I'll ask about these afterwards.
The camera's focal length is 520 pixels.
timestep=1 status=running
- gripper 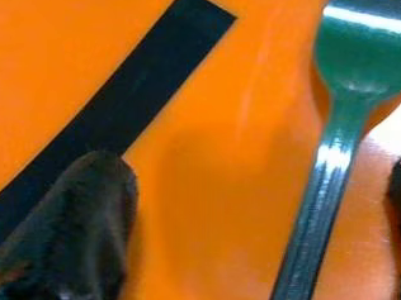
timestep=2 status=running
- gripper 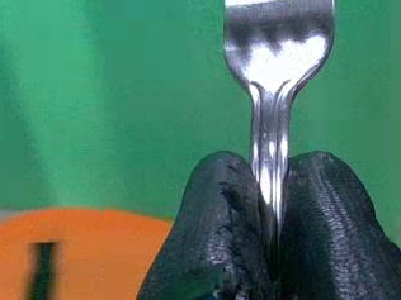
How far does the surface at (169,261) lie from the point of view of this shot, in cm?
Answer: 6.8 cm.
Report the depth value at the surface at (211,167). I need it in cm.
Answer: 8.7 cm.
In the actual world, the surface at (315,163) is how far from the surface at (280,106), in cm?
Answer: 2.1 cm.
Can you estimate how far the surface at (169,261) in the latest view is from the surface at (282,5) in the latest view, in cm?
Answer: 7.0 cm.
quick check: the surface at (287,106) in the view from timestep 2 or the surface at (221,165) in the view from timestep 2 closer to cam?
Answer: The surface at (221,165) in the view from timestep 2.
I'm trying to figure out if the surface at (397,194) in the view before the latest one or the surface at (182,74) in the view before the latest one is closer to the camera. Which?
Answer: The surface at (397,194) in the view before the latest one.
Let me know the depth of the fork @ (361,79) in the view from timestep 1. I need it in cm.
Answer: 10.8 cm.
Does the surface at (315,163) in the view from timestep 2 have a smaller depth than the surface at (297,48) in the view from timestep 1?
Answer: Yes.
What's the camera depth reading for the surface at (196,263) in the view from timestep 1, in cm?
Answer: 10.8 cm.
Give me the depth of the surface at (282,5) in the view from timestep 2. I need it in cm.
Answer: 11.4 cm.
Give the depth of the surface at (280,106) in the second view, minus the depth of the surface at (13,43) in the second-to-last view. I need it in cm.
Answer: -2.9 cm.
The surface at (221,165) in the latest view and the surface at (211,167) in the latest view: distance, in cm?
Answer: 0.2 cm.
